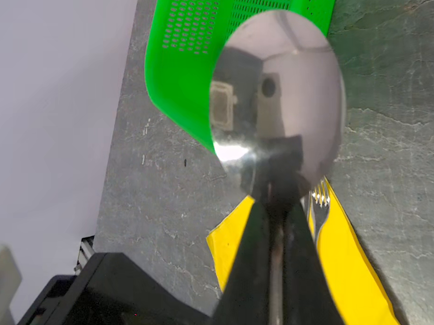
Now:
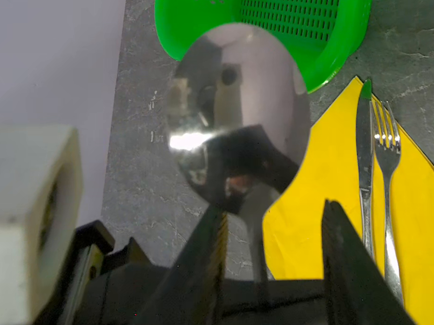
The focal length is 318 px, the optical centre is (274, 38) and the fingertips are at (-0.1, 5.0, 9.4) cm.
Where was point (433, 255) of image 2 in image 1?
[344, 302]
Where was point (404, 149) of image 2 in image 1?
[331, 207]
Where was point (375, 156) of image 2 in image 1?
[312, 210]
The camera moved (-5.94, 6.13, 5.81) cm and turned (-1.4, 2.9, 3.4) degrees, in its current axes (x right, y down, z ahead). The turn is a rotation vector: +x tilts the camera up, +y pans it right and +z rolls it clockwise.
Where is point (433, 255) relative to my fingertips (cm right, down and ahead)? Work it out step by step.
In image 1: (344, 302)
Lens distortion: small
Corrected for the turn = (344, 302) rotated by (1.4, -2.9, -3.4) degrees = (341, 282)
Parallax in x = 341 − 433 = -92 px
Pixels from centre = 341 − 274 = 67 px
Depth = (focal length × move right − pixels from centre × move ahead) / parallax = (318 × (-5.94) − 67 × 5.81) / (-92) = (-1888.92 − 389.27) / (-92) = -2278.19 / (-92) = 24.8 cm
Right of the camera ≈ 12.5 cm
Down from the camera ≈ 15.9 cm
From the fingertips = (right, down, depth) − fingertips = (12.5, 15.9, 24.8) − (-0.1, 5.0, 9.4) = (12.6, 10.9, 15.4) cm
Between the fingers? no
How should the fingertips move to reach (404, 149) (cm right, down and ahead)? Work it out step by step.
In image 1: (331, 207)
Lens distortion: small
Corrected for the turn = (331, 207) rotated by (1.4, -2.9, -3.4) degrees = (323, 193)
Parallax in x = 323 − 404 = -81 px
Pixels from centre = 323 − 274 = 49 px
Depth = (focal length × move right − pixels from centre × move ahead) / parallax = (318 × (-5.94) − 49 × 5.81) / (-81) = (-1888.92 − 284.69) / (-81) = -2173.61 / (-81) = 26.8 cm
Right of the camera ≈ 11.0 cm
Down from the camera ≈ 8.8 cm
From the fingertips = (right, down, depth) − fingertips = (11.0, 8.8, 26.8) − (-0.1, 5.0, 9.4) = (11.1, 3.8, 17.4) cm
Between the fingers? no
